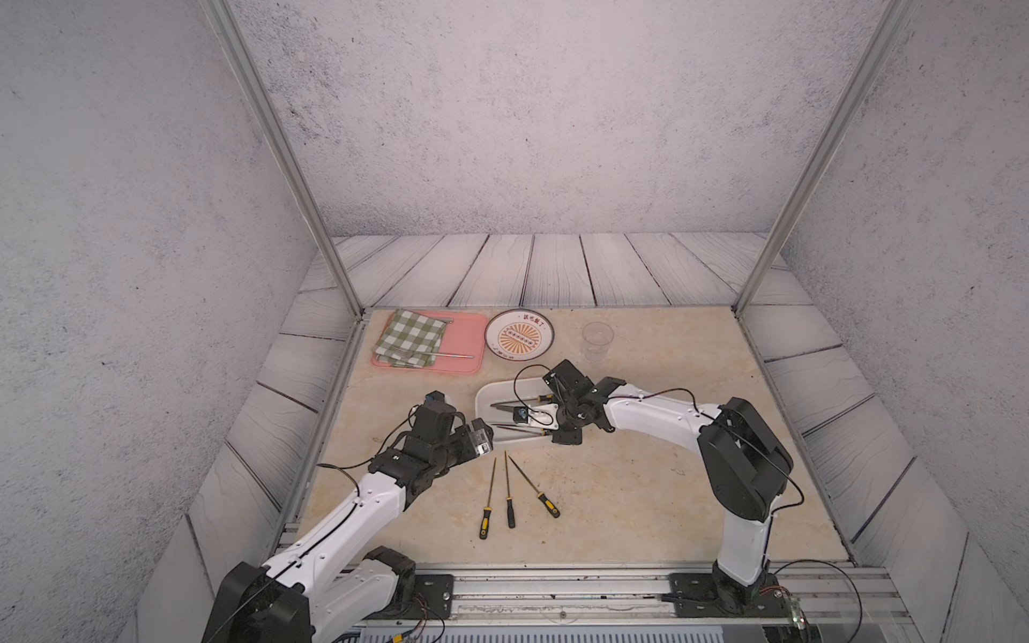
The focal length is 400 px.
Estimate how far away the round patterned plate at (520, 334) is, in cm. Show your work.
Edges: (485, 334), (555, 334)
Actual span ≈ 20.1 cm
Apparent span = 555 − 485 = 70 px
Distance from the camera = focal length × actual span ÷ apparent span = 400 × 20.1 ÷ 70 = 114.9 cm
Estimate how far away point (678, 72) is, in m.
0.801
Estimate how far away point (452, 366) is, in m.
1.097
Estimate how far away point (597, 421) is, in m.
0.686
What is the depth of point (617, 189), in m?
0.982
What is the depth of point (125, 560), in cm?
55.0
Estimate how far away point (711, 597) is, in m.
0.736
